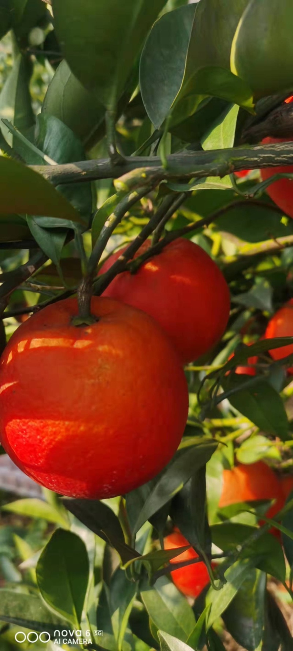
camera-to-green leaf located at 165,62 distance ... 403 mm
nearer to lens (the fruit stem located at 85,304 / the ripe orange fruit located at 178,295) ... the fruit stem
the ripe orange fruit located at 178,295 actual length ... 68 mm
